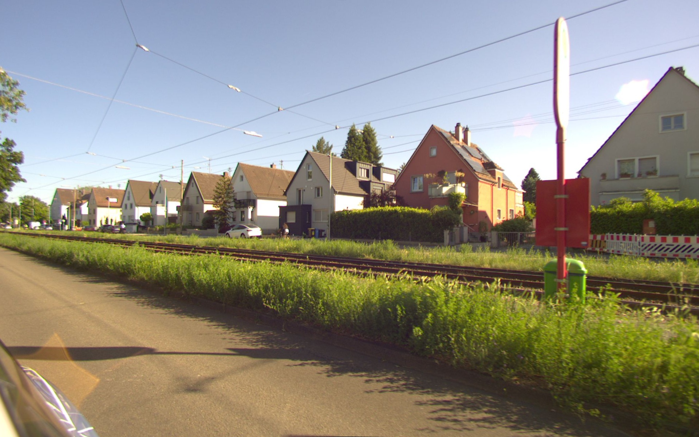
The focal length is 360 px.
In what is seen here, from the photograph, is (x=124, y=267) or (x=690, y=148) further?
(x=690, y=148)

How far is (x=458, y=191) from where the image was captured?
29216 millimetres

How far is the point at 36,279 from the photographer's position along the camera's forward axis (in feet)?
32.5

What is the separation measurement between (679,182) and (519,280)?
19.5 meters

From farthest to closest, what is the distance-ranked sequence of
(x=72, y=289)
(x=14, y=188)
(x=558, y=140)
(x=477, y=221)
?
(x=14, y=188) > (x=477, y=221) > (x=72, y=289) > (x=558, y=140)

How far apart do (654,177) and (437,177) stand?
15.0m

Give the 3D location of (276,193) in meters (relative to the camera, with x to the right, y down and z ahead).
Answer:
(-9.98, -3.48, 53.81)

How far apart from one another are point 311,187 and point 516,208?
22608mm

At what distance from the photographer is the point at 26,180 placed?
44240mm

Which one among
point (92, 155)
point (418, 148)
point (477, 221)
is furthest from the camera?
point (418, 148)

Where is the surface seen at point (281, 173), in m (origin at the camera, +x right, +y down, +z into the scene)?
(-10.03, -6.78, 58.48)

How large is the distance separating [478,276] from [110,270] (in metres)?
10.4

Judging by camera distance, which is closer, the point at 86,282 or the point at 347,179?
the point at 86,282

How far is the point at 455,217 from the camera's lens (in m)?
25.6

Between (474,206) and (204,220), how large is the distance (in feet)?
126

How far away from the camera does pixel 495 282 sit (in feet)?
31.5

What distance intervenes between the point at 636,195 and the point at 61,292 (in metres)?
28.4

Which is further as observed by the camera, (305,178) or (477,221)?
(305,178)

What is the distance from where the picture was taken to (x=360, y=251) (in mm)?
16244

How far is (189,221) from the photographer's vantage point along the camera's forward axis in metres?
63.3

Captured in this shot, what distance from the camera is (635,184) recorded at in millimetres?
22427

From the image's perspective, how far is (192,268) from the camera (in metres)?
8.01

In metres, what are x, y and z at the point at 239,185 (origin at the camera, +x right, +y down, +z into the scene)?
(-15.35, -4.52, 53.52)
